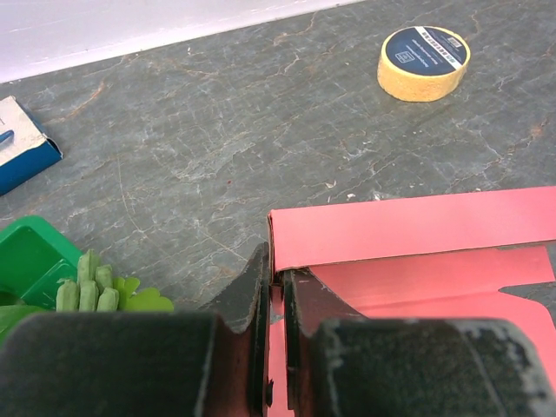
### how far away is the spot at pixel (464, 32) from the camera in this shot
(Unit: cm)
48.6 cm

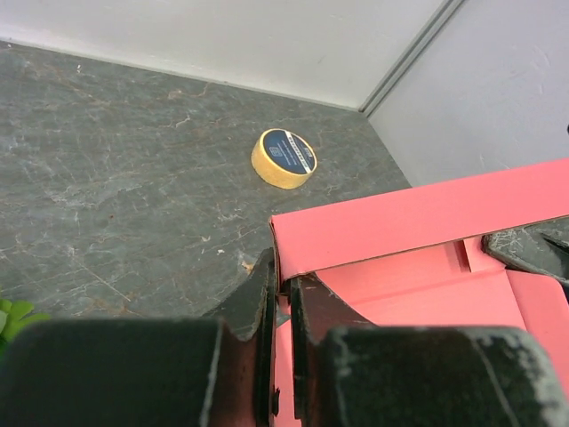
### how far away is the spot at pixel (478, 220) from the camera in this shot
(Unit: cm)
11.3 cm

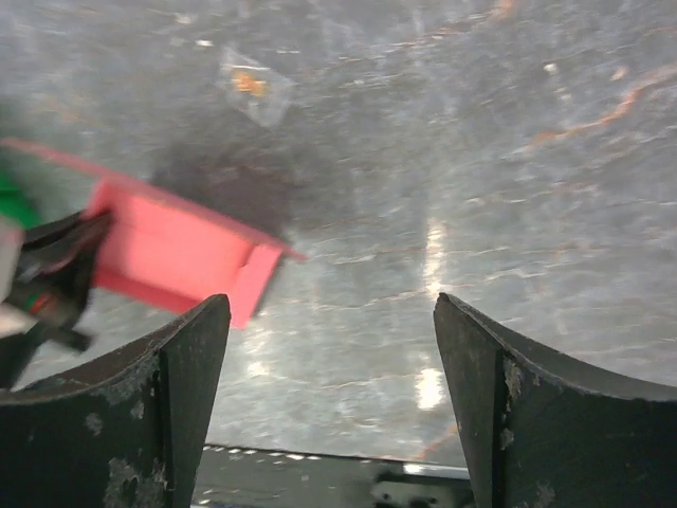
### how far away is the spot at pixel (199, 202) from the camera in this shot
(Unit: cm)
35.0 cm

